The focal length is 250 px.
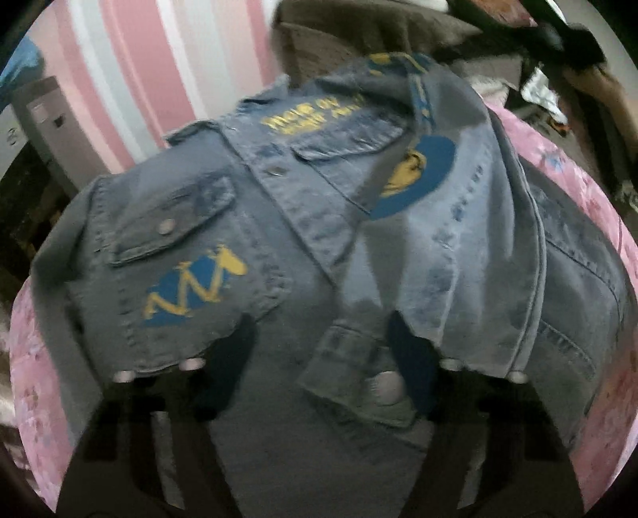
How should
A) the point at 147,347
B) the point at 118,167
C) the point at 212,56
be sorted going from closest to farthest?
the point at 147,347
the point at 212,56
the point at 118,167

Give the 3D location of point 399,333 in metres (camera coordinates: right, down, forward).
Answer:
(0.035, 0.034, 0.098)

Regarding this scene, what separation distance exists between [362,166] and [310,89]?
0.506ft

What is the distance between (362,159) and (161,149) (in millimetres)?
727

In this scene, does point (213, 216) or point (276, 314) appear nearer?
point (276, 314)

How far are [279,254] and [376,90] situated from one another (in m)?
0.22

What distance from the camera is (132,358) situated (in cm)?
12.8

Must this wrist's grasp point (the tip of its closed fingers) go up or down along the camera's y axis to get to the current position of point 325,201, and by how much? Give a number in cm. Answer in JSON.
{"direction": "up", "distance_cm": 7.6}

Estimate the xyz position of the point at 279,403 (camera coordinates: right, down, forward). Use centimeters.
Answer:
(-2.2, 8.3, 11.9)

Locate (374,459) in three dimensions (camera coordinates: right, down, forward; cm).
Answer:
(3.0, 10.8, 9.4)

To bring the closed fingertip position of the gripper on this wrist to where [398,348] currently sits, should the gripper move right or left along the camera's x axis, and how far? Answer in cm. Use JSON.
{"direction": "right", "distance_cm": 3.3}

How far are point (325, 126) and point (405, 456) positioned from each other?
0.926ft

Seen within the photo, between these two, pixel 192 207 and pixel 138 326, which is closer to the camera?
pixel 138 326

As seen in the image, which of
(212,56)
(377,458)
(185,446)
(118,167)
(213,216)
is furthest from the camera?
(118,167)

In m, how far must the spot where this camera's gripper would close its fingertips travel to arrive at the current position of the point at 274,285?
0.04

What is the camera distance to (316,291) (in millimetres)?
156

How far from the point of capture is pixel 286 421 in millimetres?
112

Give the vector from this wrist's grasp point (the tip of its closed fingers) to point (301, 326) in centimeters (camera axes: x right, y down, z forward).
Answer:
(-1.0, 0.9, 1.3)

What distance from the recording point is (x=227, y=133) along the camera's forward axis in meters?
0.23

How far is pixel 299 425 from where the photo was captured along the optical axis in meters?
0.11

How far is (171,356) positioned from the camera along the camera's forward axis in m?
0.13

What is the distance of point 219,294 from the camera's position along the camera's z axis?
158 mm

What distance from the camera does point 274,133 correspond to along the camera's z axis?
23.0 centimetres

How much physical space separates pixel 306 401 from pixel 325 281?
0.08 meters

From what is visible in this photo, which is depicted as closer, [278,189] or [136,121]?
[278,189]

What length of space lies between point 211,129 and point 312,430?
1.016ft

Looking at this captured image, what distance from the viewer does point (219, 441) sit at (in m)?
0.10
